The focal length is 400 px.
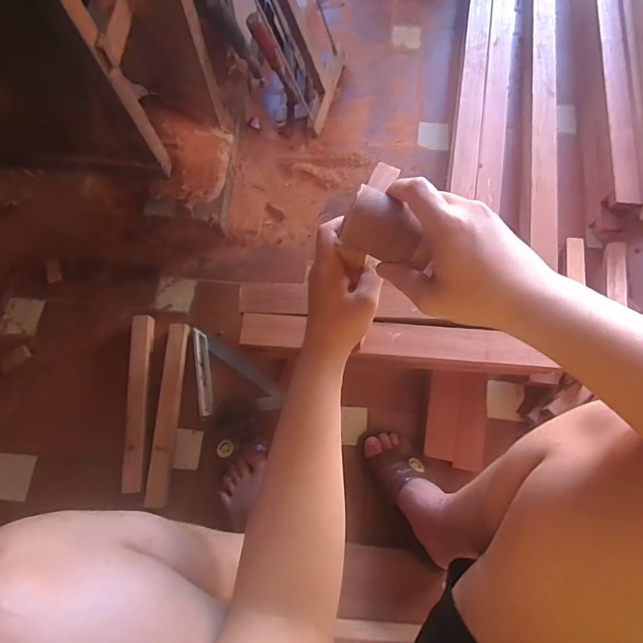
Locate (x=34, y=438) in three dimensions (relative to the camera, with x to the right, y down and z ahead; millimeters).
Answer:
(-537, 218, 756)

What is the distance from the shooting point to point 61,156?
774mm

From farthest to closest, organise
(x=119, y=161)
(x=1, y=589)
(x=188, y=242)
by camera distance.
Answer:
(x=188, y=242) > (x=119, y=161) > (x=1, y=589)

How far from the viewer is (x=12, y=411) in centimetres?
75.7

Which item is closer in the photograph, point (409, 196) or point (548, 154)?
point (409, 196)

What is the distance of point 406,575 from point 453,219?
63.4 centimetres

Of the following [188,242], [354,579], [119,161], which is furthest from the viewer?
[188,242]

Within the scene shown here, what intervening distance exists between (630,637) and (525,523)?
8.4 centimetres

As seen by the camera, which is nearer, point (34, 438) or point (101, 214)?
point (34, 438)

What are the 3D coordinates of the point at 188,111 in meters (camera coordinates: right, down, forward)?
(-0.268, -0.423, 0.813)

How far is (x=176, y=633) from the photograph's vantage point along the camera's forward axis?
296 millimetres

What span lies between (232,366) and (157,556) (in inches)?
18.58

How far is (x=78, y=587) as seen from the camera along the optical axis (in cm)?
28.0

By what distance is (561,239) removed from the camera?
84.2 centimetres

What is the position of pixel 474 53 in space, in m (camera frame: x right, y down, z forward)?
(0.367, -0.643, 0.970)

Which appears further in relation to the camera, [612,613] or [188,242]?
[188,242]

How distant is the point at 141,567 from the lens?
0.317 metres

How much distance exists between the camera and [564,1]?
1156mm

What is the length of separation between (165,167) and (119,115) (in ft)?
0.475

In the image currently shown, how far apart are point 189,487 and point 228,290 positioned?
38.1cm

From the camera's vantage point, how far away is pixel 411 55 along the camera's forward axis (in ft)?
3.424

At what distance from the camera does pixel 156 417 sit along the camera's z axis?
745 mm

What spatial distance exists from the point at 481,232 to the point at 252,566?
1.049 feet
